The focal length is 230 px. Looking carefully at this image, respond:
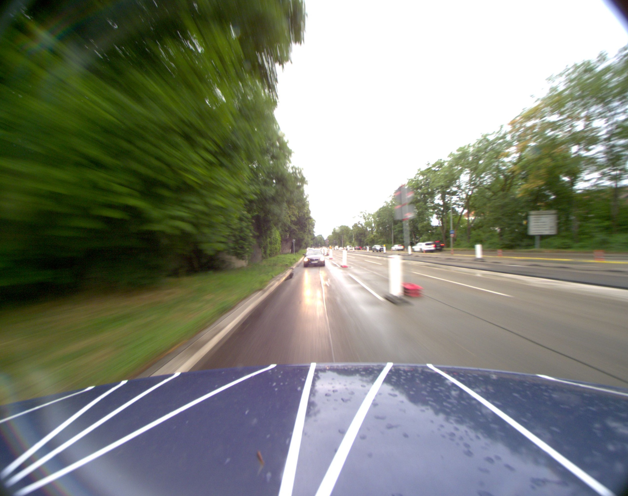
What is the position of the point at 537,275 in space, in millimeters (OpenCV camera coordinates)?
(10365, 1262, 10507)

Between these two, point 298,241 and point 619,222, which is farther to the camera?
point 298,241

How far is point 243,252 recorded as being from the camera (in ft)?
39.8

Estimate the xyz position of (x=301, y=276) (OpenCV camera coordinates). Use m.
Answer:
(-0.76, 1.67, 13.34)

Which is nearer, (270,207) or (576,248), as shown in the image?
(270,207)

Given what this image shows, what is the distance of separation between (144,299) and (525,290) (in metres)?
11.5

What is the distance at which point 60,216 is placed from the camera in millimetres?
2875

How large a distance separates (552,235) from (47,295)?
4089 cm

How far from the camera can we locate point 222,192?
453cm

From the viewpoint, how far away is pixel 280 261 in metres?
20.6

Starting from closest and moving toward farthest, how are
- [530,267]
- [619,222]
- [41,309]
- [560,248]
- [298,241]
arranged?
[41,309], [530,267], [619,222], [560,248], [298,241]

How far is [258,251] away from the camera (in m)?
18.5

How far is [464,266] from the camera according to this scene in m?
15.5

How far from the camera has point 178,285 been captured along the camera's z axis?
26.5ft

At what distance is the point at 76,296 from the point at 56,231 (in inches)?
110

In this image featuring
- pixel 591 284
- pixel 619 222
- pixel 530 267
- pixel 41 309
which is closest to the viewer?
pixel 41 309

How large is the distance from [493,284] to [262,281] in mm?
9185

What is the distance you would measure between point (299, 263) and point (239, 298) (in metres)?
16.7

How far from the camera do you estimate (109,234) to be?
4.59 metres

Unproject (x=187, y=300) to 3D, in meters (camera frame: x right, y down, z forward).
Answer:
(-3.32, 1.37, 5.92)

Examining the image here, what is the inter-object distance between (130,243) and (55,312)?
6.67 ft

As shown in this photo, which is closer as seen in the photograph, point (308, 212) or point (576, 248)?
point (576, 248)

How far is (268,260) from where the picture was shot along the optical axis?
858 inches
